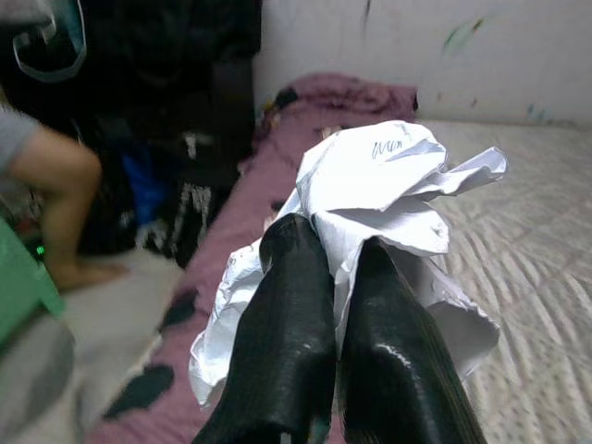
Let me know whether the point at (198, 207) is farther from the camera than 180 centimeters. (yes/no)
no
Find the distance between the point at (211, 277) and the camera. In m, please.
roughly 0.608 meters
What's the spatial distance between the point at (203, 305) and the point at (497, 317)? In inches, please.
roughly 17.1 inches
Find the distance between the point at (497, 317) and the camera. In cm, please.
roughly 56.5 centimeters
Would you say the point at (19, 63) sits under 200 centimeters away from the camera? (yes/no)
yes
